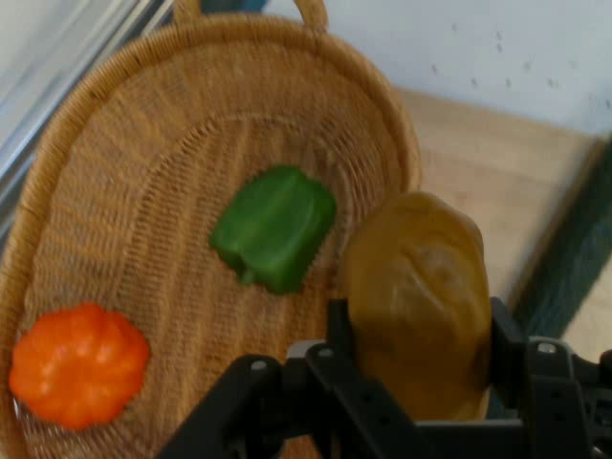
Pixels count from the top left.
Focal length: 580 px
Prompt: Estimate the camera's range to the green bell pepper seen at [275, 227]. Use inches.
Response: 14.5

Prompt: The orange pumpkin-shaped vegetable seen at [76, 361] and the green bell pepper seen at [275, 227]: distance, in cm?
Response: 14.8

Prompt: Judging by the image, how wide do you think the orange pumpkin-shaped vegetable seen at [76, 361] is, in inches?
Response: 3.1

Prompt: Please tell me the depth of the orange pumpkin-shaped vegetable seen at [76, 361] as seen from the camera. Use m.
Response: 0.360

